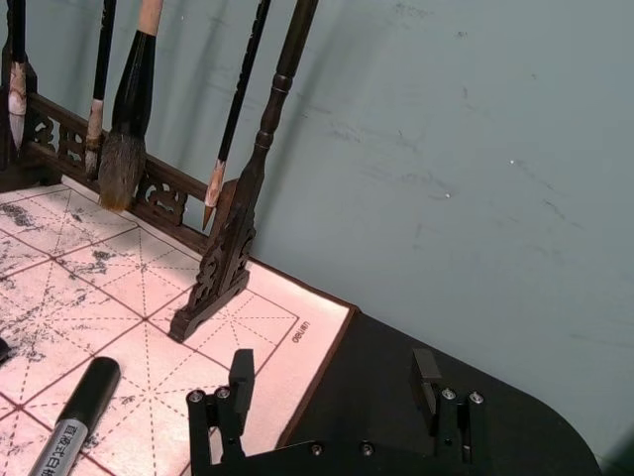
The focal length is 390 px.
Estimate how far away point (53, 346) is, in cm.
26.6
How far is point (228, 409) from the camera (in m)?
0.136
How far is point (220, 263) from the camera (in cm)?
31.4
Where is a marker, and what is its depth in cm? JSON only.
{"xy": [74, 416], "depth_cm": 21.5}
